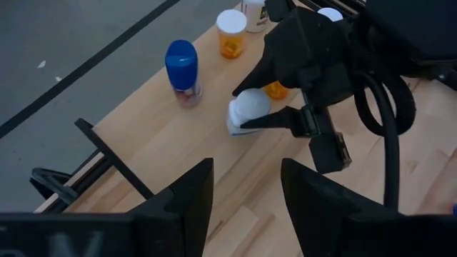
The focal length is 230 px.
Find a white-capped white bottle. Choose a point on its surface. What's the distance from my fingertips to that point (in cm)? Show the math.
Where the fingertips would meet: pixel (251, 171), depth ≈ 11.0 cm
White-capped white bottle: pixel (248, 111), depth ≈ 26.3 cm
Forward = object depth - fingertip depth = 26.3 - 11.0 = 15.3 cm
Right of the fingertips ≈ 1.1 cm
Down from the fingertips ≈ -4.2 cm
Straight-line distance = √(forward² + right² + down²) = √(15.3² + 1.1² + (-4.2)²) = 15.9 cm
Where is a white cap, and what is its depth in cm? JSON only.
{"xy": [231, 32], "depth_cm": 33.1}
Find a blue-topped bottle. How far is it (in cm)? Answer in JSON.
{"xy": [181, 66], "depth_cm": 28.1}
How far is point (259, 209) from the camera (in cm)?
45.5
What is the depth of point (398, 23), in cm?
13.3
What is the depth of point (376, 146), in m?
0.503
